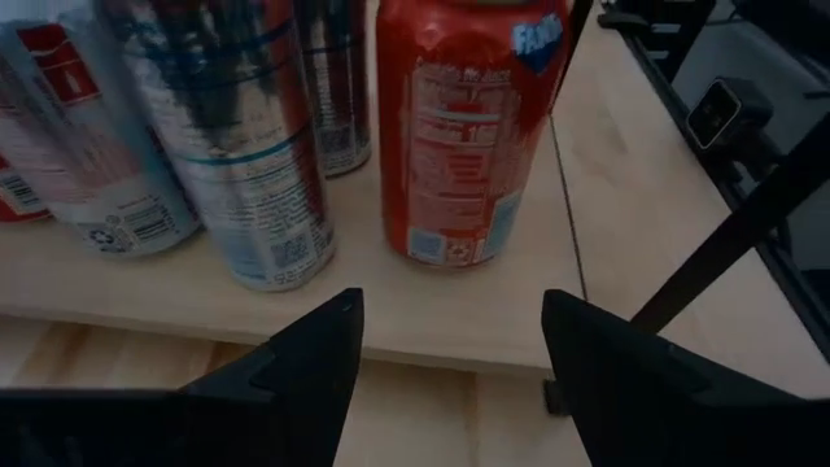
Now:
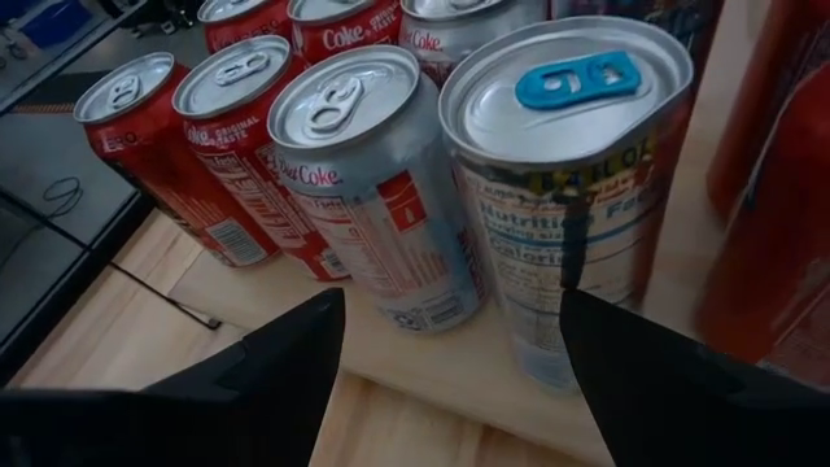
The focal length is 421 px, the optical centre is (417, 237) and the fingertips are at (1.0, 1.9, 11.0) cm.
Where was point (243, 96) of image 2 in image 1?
out of view
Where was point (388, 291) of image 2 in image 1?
[70, 191]
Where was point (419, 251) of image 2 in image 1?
[95, 131]
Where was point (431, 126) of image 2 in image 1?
out of view
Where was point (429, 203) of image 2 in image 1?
[101, 77]
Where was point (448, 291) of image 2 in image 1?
[148, 196]
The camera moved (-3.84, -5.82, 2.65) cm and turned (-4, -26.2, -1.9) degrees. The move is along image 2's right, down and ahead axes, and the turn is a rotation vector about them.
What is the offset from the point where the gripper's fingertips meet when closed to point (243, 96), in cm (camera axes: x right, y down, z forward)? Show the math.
Match in image 1: out of view, so can't triangulate
Depth by eye ~ 16.3 cm
Right of the camera = (x - centre x) * depth / focal length = (243 - 417) * 16.3 / 421 = -6.7 cm
Down from the camera = (y - centre y) * depth / focal length = (96 - 237) * 16.3 / 421 = -5.5 cm
Offset = (right, down, depth) - fingertips = (-6.7, -5.5, 16.3) - (1.0, 1.9, 11.0) = (-7.7, -7.4, 5.3) cm
Would closing now pinch that exact spot? no
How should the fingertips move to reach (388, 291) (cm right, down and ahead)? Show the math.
Match in image 1: (70, 191)
Lens distortion: small
Without the rotation = (70, 191) rotated by (4, 26.2, 1.9) degrees = (318, 167)
Shift in y = 167 - 291 = -124 px
Pixels from centre = 167 - 237 = -70 px
Depth = (focal length * move down - pixels from centre * move ahead) / shift = (421 * (-5.82) - (-70) * 2.65) / (-124) = (-2450.22 - (-185.5)) / (-124) = -2264.72 / (-124) = 18.3 cm
Right of the camera = (x - centre x) * depth / focal length = (388 - 417) * 18.3 / 421 = -1.3 cm
Down from the camera = (y - centre y) * depth / focal length = (291 - 237) * 18.3 / 421 = 2.3 cm
Offset = (right, down, depth) - fingertips = (-1.3, 2.3, 18.3) - (1.0, 1.9, 11.0) = (-2.3, 0.4, 7.3) cm
Would closing now pinch that exact spot? no
